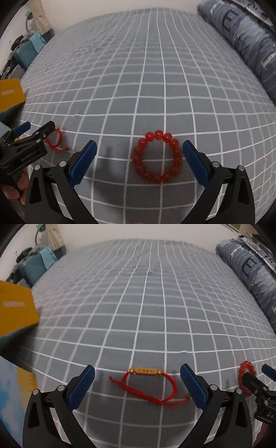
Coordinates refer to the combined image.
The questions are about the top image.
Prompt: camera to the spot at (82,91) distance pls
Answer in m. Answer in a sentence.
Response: The camera is separated from the spot at (82,91) by 0.217 m.

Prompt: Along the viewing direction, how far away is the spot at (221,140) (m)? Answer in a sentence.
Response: Along the camera's viewing axis, the spot at (221,140) is 0.136 m out.

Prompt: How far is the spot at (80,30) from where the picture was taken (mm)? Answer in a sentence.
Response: The depth of the spot at (80,30) is 502 mm.

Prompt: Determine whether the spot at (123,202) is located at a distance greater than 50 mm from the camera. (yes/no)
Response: yes

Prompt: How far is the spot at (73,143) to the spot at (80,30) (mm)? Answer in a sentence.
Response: From the spot at (73,143) to the spot at (80,30) it is 804 mm.

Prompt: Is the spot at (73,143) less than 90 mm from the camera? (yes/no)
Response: no

